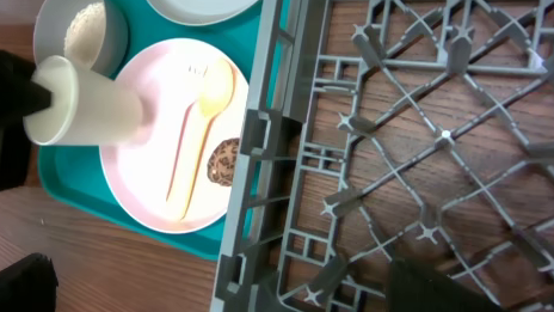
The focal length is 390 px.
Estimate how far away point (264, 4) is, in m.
0.25
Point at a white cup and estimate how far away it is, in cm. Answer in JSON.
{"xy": [92, 116], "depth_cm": 33.0}
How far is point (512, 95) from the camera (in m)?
0.25
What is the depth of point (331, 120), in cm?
31.3
